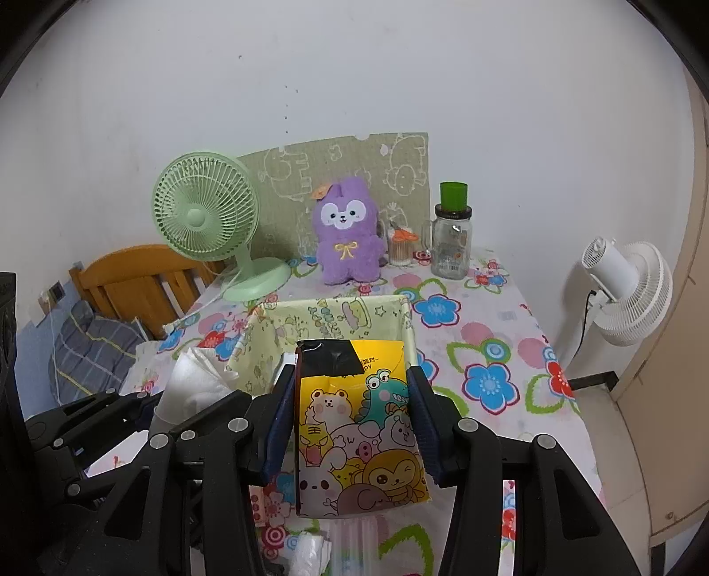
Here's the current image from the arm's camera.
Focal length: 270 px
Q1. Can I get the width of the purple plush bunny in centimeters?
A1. 12.1 centimetres.

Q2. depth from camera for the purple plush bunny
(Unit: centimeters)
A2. 51.8 centimetres.

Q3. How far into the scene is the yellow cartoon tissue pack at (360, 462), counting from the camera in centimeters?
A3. 8.6 centimetres.

